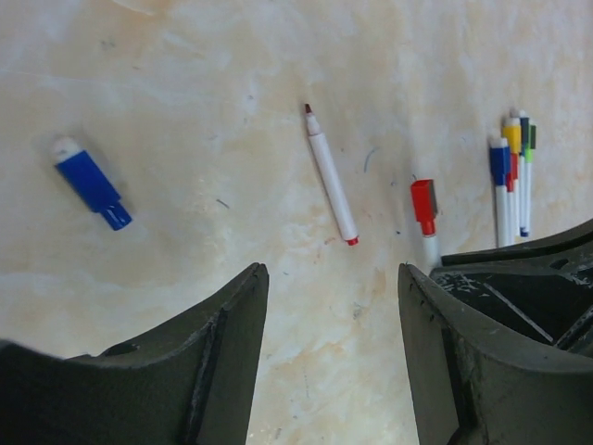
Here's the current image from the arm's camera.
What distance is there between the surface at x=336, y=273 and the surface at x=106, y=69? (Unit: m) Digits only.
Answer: 0.162
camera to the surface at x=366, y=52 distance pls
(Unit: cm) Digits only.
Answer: 24.8
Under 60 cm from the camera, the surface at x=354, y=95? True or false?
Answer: true
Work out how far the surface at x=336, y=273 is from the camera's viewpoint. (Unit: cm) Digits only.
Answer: 25.1
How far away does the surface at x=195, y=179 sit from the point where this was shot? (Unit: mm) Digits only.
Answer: 196
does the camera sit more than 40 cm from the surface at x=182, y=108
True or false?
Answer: false
